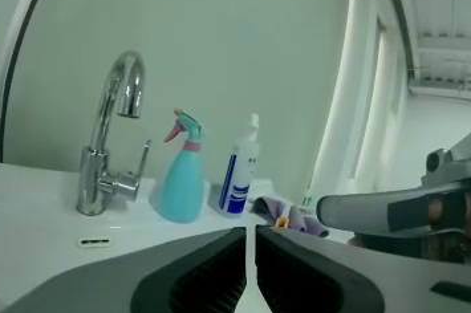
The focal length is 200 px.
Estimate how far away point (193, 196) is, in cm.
35.7
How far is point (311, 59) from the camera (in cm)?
106.7
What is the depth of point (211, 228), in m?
0.377
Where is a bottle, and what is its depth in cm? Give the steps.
Location: (178, 175)
Opposite edges: (176, 222), (192, 118)
Apparent span = sqrt((192 - 176)^2 + (222 - 118)^2) = 105 px
Physical span: about 19.6 cm
Distance from the camera = focal length * physical span / apparent span = 200 * 19.6 / 105 = 37.3 cm
